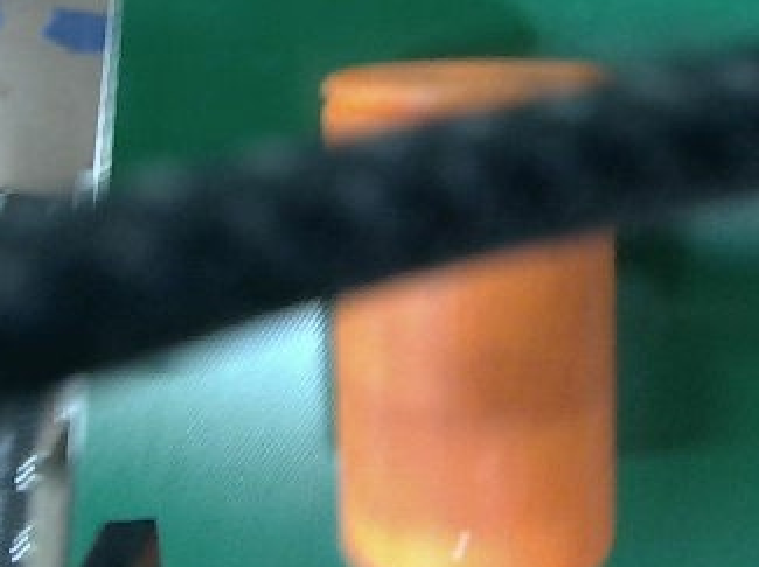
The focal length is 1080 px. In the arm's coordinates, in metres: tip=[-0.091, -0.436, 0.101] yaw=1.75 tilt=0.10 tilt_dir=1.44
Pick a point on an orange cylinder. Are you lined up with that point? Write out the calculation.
Orange cylinder: pixel (477, 362)
Going straight down, the gripper lands at: (472, 508)
Error right in the picture ≈ 0.000 m
Error up in the picture ≈ 0.023 m
Picture right, in the arm's axes = (cos(yaw), sin(yaw)) = (cos(1.75), sin(1.75)) = (-0.178, 0.984)
Picture up, in the arm's axes = (-sin(yaw), cos(yaw)) = (-0.984, -0.178)
Move = error right × picture right + error up × picture up = 0.000 × (-0.178, 0.984) + 0.023 × (-0.984, -0.178) = (-0.023, -0.004) m
Goal = tip + move = (-0.091, -0.436) + (-0.023, -0.004) = (-0.114, -0.440) m
Length of the move = √((-0.023)² + (-0.004)²) = 0.023 m
Lined up (within 0.02 m)? 0.023 ≥ 0.02, so no
